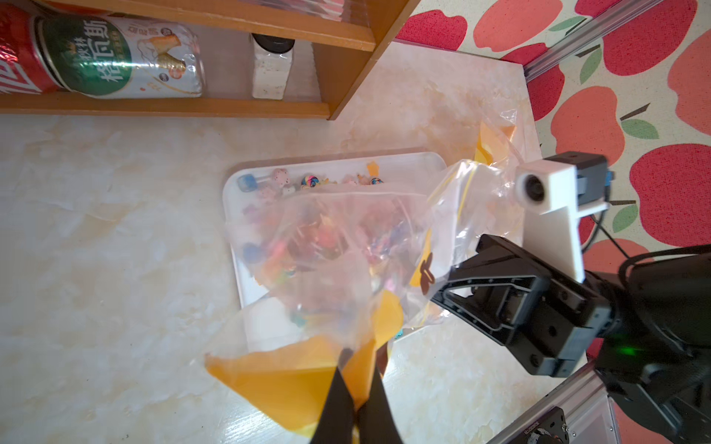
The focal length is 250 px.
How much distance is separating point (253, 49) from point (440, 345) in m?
0.48

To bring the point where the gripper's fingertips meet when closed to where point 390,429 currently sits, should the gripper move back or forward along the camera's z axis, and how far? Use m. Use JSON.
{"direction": "back", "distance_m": 0.035}

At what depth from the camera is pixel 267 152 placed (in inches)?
13.62

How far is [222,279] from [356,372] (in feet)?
0.91

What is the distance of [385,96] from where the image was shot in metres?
0.44

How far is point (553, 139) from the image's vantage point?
0.66 metres

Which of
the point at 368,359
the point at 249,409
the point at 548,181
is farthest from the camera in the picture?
the point at 249,409

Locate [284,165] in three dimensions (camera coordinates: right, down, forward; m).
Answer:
(-0.092, -0.066, 0.342)

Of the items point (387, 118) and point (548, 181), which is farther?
point (387, 118)

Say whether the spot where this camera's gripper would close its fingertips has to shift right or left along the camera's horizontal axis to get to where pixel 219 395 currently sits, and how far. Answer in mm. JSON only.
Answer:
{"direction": "left", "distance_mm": 152}

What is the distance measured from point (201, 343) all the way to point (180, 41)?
30.1 cm

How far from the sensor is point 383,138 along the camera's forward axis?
42.9cm

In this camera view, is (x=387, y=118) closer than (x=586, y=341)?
No

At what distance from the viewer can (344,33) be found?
0.752ft

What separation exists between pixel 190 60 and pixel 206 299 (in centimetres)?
24.3

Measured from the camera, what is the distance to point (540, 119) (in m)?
0.68

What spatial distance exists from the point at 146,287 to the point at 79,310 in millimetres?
56

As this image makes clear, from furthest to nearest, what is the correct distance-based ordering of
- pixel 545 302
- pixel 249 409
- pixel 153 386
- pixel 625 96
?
pixel 625 96 > pixel 249 409 > pixel 153 386 > pixel 545 302

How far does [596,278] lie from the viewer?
0.20 meters

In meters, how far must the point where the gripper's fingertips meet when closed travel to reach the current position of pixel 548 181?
0.15

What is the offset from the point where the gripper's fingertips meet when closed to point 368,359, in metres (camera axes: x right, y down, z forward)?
(0.005, -0.008, -0.016)

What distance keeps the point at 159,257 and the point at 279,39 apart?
255 mm

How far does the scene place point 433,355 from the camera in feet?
1.36

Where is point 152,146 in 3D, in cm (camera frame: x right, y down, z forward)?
(-23.4, -7.8, 29.2)

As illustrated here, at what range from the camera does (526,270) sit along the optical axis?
6.92 inches

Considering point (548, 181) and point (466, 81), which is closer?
point (548, 181)

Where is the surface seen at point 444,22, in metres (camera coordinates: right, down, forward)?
(0.184, -0.359, 0.487)
